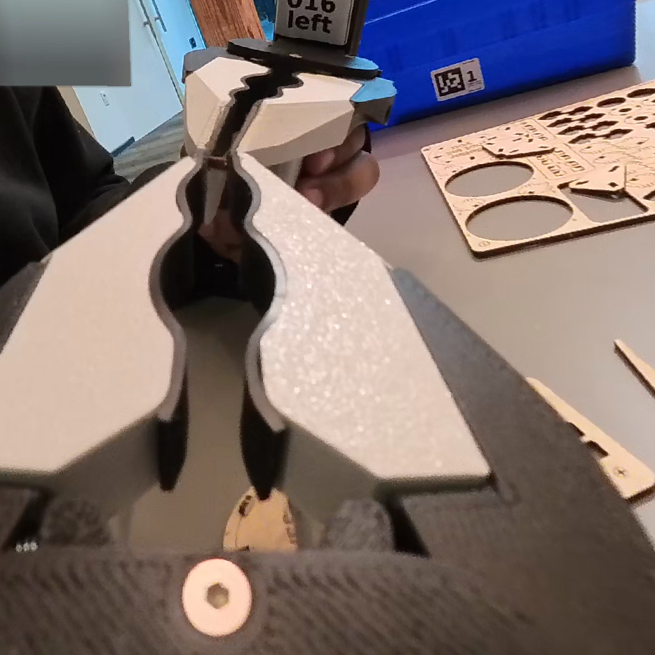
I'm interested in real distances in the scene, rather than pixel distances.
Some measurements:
So how far is the spot at (633, 322) from the spot at (146, 395)? No need to be exact. Reply in plain English. About 9 in apart.
At what distance from the camera does the spot at (541, 160) appear? No need to be exact. Reply in plain English. About 15 in.
Check: the spot at (193, 346) nearer than 30 in to camera? Yes or no? yes
